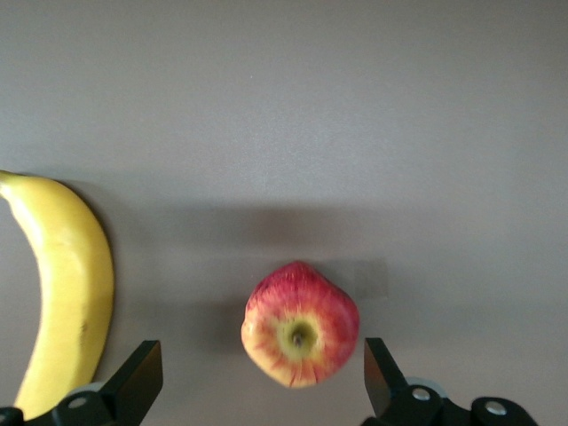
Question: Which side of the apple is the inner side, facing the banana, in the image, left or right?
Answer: left

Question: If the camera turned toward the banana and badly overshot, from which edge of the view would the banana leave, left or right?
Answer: right

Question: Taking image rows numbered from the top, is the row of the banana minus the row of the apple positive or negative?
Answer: negative

